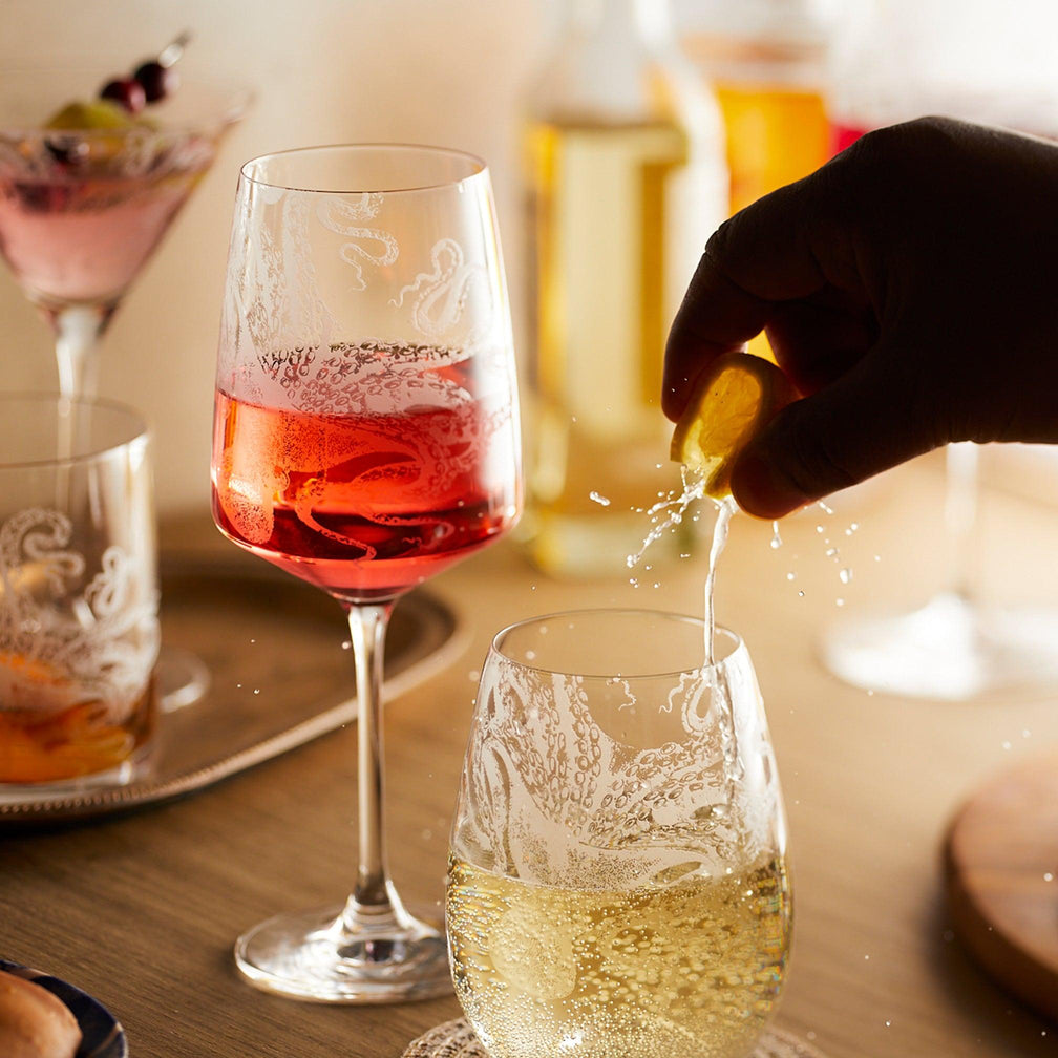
The Euclidean distance from the stemless glass with white wine near (x=619, y=863) to the martini glass near (x=68, y=185) measures 39.8 centimetres.
The martini glass near (x=68, y=185) is more remote from the camera than the clear drinking glass near (x=364, y=460) by 23.8 centimetres.
The z-distance from the camera to the stemless glass with white wine near (x=619, y=863) is 68.5 centimetres.
The wine glass foot near (x=344, y=958) appears at a camera distance of 79.7 centimetres.
Measured from the camera, the rocks glass near (x=1, y=596) is 85.5 centimetres away.
The z-distance from the camera to point (x=405, y=409) is 74.2 centimetres.
Of the two, point (x=1015, y=153) and point (x=1032, y=700), the farther is point (x=1032, y=700).
